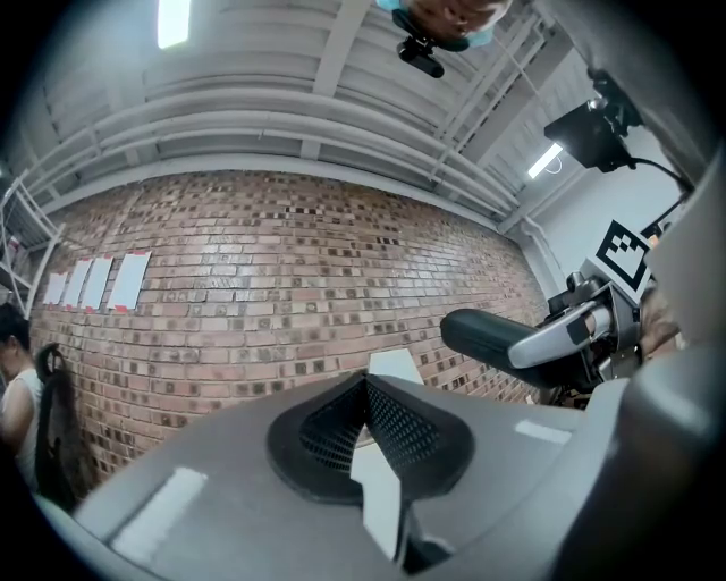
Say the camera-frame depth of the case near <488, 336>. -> Approximately 15.1 cm.
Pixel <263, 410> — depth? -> Depth: 5.6 cm.
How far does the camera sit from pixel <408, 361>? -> Pixel <408, 361> sits about 56.0 cm away.
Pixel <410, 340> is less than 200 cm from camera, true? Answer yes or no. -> yes
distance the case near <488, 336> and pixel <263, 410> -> Looks like 19.5 cm.
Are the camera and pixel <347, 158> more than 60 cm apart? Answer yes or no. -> yes
